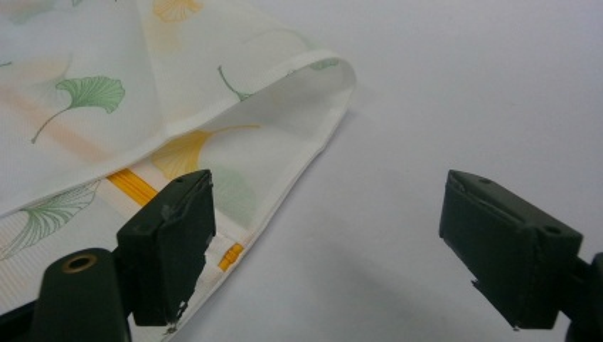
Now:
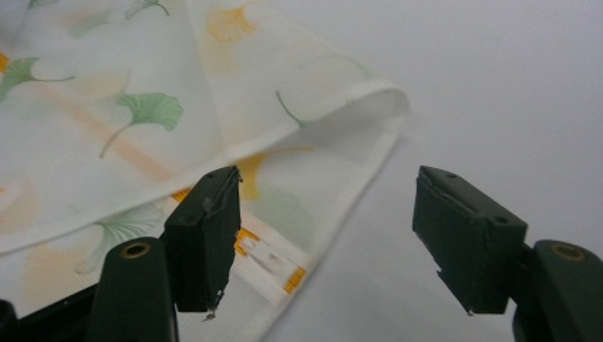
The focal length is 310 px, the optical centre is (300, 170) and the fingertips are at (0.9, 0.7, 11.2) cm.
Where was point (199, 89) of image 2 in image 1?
[143, 70]
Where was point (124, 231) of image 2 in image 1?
[51, 216]
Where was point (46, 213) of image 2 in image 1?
out of view
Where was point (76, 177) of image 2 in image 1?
[2, 163]
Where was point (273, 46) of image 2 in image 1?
[218, 23]
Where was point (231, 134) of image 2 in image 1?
[170, 111]
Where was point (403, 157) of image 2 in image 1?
[352, 131]
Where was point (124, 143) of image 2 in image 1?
[60, 126]
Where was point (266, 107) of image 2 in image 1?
[208, 83]
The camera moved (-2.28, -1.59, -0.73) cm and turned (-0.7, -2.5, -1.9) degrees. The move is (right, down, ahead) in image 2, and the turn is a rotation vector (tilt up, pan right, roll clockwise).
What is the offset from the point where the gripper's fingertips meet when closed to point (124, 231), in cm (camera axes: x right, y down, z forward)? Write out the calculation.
Same point in image 1: (51, 216)
Lens distortion: small
Corrected for the turn = (51, 216) rotated by (0.7, 2.5, 1.9) degrees = (72, 203)
Disparity in x = 72 − 124 = -52 px
Pixels from centre = 72 − 300 = -228 px
Depth = (focal length × move right − pixels from centre × move ahead) ÷ disparity = (310 × (-2.28) − (-228) × (-0.73)) ÷ (-52) = (-706.8 − 166.44) ÷ (-52) = -873.24 ÷ (-52) = 16.8 cm
Right of the camera = (x − centre x) × depth ÷ focal length = (124 − 300) × 16.8 ÷ 310 = -9.5 cm
Down from the camera = (y − centre y) × depth ÷ focal length = (231 − 170) × 16.8 ÷ 310 = 3.3 cm
From the fingertips = (right, down, depth) − fingertips = (-9.5, 3.3, 16.8) − (0.9, 0.7, 11.2) = (-10.4, 2.6, 5.6) cm
Is that point where the fingertips would close? no
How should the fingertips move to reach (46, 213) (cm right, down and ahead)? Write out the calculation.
Same point in image 1: out of view, so can't triangulate
Depth ≈ 17.5 cm
Right of the camera ≈ -14.5 cm
Down from the camera ≈ 2.4 cm
From the fingertips = (right, down, depth) − fingertips = (-14.5, 2.4, 17.5) − (0.9, 0.7, 11.2) = (-15.4, 1.7, 6.3) cm
Is that point where the fingertips would close? no
